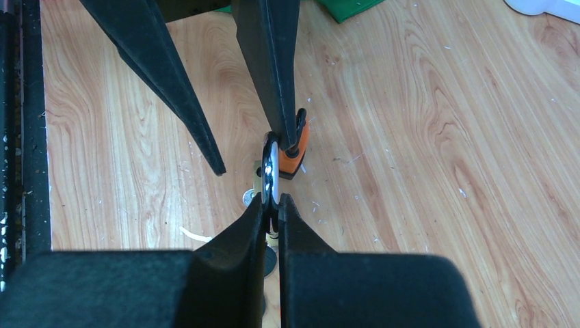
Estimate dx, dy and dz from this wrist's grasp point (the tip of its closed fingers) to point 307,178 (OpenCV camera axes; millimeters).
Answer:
(24, -5, 115)

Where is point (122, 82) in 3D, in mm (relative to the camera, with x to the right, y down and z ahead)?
(-155, -75, 275)

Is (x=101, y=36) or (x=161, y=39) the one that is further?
(x=101, y=36)

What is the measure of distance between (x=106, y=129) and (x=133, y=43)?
0.21 meters

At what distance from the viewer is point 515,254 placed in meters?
0.26

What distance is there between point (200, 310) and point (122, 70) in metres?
0.30

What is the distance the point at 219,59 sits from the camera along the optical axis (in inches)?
11.54

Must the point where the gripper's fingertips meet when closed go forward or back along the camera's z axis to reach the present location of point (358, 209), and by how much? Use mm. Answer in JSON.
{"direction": "forward", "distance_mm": 111}

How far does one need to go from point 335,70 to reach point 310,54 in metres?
0.03

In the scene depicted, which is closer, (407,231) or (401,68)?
(407,231)

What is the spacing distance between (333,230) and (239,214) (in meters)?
0.08

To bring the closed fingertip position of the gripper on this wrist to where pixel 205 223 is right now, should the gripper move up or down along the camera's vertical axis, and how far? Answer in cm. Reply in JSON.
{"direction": "down", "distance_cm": 3.2}

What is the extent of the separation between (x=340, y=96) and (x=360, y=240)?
0.460 ft

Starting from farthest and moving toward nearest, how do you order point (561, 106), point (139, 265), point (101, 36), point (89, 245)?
1. point (561, 106)
2. point (101, 36)
3. point (89, 245)
4. point (139, 265)

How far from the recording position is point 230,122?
273 millimetres

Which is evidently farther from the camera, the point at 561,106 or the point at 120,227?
the point at 561,106

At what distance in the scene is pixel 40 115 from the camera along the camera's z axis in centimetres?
26.3

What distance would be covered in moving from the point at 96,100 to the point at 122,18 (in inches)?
8.75

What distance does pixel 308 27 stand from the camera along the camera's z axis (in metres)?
0.32

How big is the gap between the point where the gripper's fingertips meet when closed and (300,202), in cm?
11.0

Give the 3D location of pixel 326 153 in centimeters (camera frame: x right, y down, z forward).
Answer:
(3.7, -0.8, 27.3)

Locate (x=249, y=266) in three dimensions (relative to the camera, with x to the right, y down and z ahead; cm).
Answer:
(-0.8, 2.2, 6.4)

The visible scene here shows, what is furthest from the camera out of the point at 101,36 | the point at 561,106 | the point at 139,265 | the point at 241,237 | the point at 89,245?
the point at 561,106

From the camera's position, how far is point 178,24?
0.988 feet

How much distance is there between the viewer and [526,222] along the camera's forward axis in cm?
27.2

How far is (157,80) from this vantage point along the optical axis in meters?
0.10

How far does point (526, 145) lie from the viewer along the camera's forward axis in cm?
29.7
